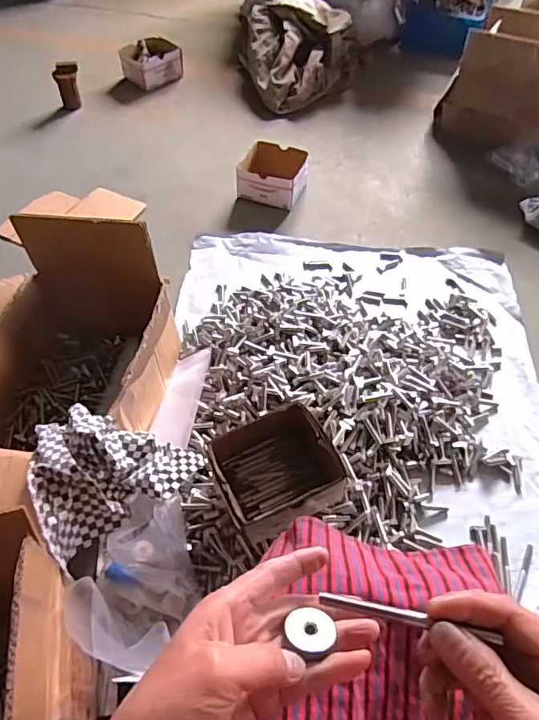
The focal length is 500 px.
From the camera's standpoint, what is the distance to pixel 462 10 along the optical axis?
1.716 metres

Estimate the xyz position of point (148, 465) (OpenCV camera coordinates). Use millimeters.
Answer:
(-159, 137, 649)

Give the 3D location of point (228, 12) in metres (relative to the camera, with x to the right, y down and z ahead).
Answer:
(-0.163, -1.391, 1.976)

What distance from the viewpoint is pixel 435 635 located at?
250mm

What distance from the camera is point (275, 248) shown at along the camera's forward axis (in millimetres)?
1160

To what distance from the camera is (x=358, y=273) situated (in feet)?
3.676

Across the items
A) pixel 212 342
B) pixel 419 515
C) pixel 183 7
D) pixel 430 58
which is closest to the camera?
pixel 419 515

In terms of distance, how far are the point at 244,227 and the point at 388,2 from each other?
114.0cm

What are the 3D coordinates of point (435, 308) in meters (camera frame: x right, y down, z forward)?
(0.350, -0.108, 1.050)

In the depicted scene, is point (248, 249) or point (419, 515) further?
point (248, 249)

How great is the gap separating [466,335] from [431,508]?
1.266ft

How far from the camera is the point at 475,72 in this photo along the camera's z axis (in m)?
1.344

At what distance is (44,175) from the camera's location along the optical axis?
1.361m

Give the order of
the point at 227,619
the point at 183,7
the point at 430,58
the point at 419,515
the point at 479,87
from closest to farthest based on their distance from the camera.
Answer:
the point at 227,619
the point at 419,515
the point at 479,87
the point at 430,58
the point at 183,7

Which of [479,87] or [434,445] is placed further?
[479,87]

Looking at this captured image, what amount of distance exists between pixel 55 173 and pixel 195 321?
71.1 centimetres

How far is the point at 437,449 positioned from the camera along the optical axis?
2.732 ft

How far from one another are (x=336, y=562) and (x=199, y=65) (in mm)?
1783

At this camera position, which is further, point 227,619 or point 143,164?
point 143,164

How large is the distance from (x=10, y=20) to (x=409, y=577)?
100.18 inches

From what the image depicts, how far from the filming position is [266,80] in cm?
153.0

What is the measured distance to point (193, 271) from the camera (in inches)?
43.85

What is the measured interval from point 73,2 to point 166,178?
4.315 ft
